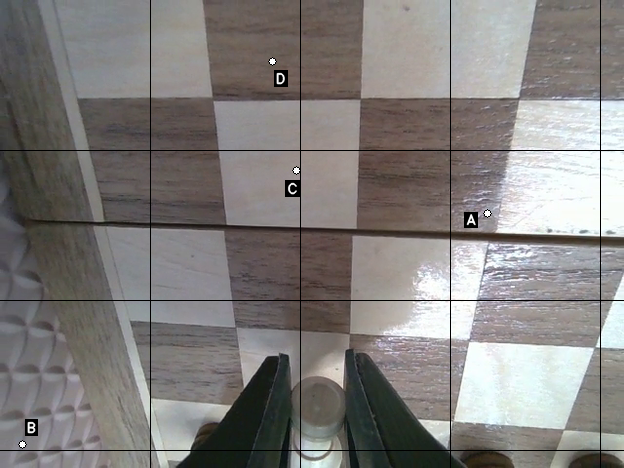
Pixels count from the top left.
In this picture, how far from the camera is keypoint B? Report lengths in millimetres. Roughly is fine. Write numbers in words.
one hundred ten millimetres

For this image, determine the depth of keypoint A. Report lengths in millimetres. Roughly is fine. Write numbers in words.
eighty-three millimetres

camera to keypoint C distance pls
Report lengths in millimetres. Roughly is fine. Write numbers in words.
eighty-four millimetres

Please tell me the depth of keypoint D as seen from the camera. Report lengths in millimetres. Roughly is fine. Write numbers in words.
seventy-six millimetres

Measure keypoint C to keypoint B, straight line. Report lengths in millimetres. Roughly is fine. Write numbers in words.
one hundred thirteen millimetres

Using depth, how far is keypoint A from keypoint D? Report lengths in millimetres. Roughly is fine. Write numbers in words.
fifty-six millimetres

